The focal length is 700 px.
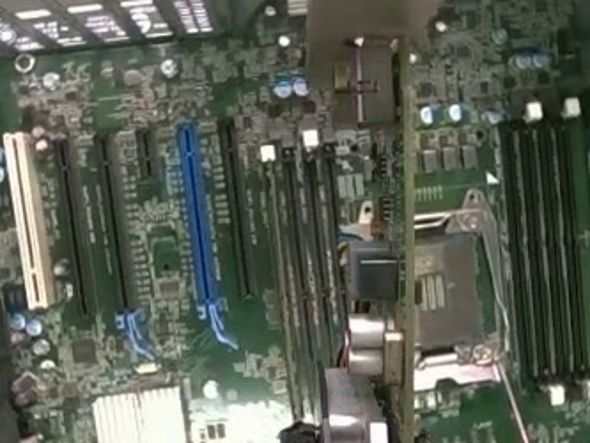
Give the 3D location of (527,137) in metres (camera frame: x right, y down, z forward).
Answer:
(0.121, -0.044, 0.360)

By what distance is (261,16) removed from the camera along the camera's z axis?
1.157 ft

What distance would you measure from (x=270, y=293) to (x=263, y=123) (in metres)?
0.09

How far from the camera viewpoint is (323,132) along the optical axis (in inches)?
14.05

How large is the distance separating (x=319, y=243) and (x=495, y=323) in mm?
103

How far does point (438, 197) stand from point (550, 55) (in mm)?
95

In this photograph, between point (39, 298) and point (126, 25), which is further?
point (39, 298)

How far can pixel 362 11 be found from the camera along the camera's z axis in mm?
116

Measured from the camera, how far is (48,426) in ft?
1.18

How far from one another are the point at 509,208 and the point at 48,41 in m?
0.24

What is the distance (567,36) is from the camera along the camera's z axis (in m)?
0.36

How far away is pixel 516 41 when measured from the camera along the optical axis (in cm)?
36.1

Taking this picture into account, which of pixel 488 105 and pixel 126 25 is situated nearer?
pixel 126 25

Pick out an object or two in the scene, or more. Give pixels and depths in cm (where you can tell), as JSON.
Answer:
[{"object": "motherboard", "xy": [144, 339], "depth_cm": 35.7}, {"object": "gpu", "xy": [410, 248]}]

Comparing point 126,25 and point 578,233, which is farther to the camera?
point 578,233

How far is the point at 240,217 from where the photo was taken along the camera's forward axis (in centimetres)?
35.3

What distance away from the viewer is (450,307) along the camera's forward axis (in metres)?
0.36

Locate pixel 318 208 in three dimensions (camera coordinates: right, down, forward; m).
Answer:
(0.012, -0.007, 0.358)
